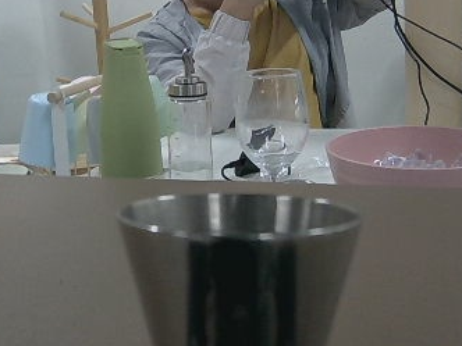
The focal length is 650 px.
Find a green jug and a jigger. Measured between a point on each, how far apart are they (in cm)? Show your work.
Green jug: at (131, 131), depth ≈ 70.2 cm
Jigger: at (240, 274), depth ≈ 11.4 cm
Gap across the image ≈ 6.6 cm
Depth gap = 70.2 - 11.4 = 58.8 cm
Straight-line distance = √(gap across the image² + depth gap²) = √(6.6² + 58.8²) = 59.2 cm
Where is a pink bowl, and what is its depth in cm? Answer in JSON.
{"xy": [351, 166], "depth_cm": 67.5}
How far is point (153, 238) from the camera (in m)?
0.119
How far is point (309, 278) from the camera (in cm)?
11.7
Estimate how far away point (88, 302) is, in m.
0.395
